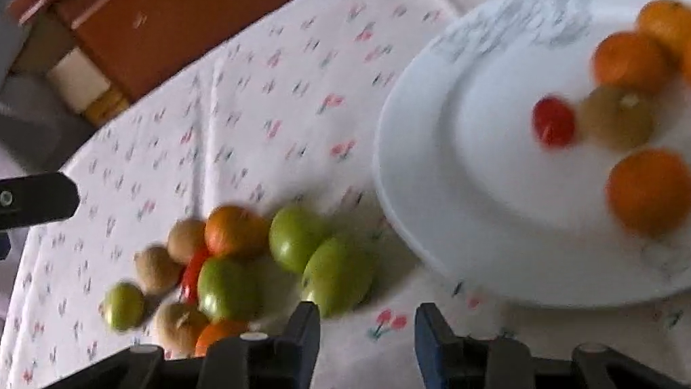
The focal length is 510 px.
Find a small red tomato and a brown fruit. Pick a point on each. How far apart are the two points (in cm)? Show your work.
Small red tomato: at (551, 117), depth ≈ 20.3 cm
Brown fruit: at (186, 237), depth ≈ 26.6 cm
Offset in the image plane ≈ 18.6 cm
Depth offset = 26.6 − 20.3 = 6.3 cm
Total distance = √(offset in the image plane² + depth offset²) = √(18.6² + 6.3²) = 19.6 cm
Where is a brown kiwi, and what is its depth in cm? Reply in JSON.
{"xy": [615, 117], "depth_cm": 17.7}
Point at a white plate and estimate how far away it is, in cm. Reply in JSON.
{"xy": [506, 215], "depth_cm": 20.3}
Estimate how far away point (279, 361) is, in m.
0.099
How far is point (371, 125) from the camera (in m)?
0.286
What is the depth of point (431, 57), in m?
0.277
